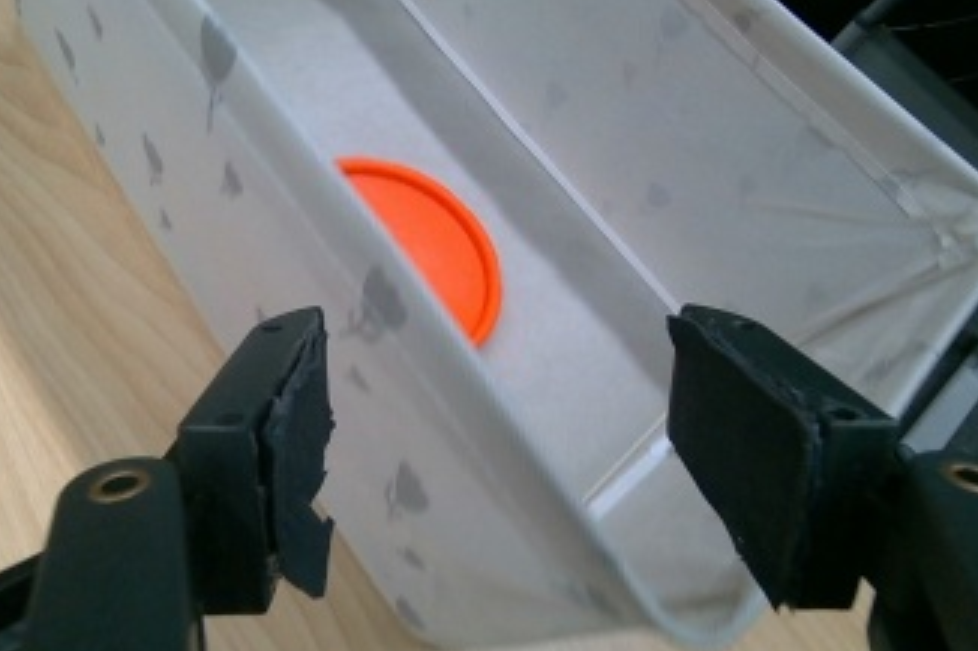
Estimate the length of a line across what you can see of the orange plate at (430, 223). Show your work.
Actual span ≈ 11.6 cm
Edges: (385, 163), (498, 311)
Span in the image = √((498 - 385)² + (311 - 163)²) = 186 px
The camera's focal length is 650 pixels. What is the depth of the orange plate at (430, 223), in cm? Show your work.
Depth = focal length × actual span / span in the image = 650 × 11.6 / 186 = 40.5 cm
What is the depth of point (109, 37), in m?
0.275
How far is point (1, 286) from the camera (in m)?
0.334
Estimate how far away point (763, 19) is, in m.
0.336
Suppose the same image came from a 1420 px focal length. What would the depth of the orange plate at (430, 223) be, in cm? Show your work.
Depth = focal length × actual span / span in the image = 1420 × 11.6 / 186 = 88.6 cm
